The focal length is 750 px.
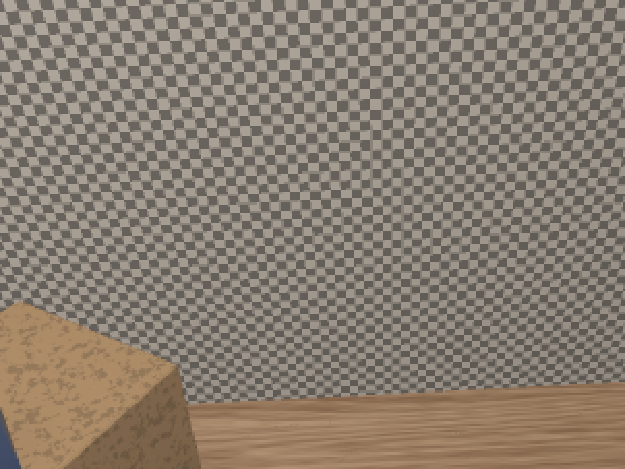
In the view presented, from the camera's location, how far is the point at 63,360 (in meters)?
0.328

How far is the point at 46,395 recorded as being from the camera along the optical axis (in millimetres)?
309

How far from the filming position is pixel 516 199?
0.665 metres

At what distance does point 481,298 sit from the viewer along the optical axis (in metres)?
0.723

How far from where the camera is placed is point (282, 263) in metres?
0.701

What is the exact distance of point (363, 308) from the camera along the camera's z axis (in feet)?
2.393

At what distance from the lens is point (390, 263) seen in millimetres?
701

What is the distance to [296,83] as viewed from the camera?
61.1cm

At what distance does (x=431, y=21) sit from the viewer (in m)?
0.585
